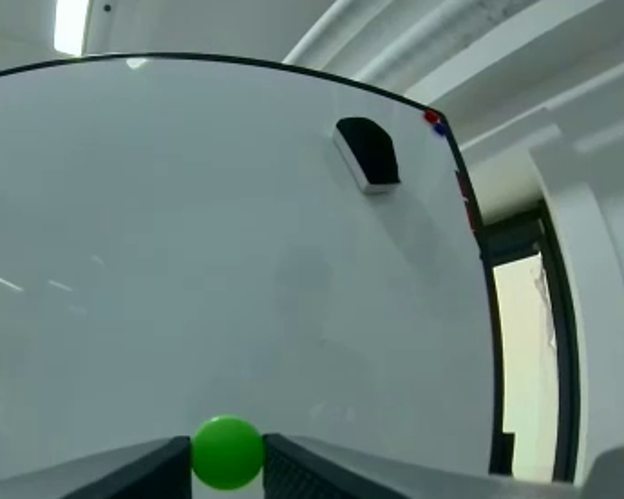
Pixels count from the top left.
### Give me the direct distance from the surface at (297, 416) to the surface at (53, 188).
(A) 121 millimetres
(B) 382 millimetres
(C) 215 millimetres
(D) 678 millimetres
B

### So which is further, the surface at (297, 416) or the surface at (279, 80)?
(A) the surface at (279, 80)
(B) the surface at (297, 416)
A

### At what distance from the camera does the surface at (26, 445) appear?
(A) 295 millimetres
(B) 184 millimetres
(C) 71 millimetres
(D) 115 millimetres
D

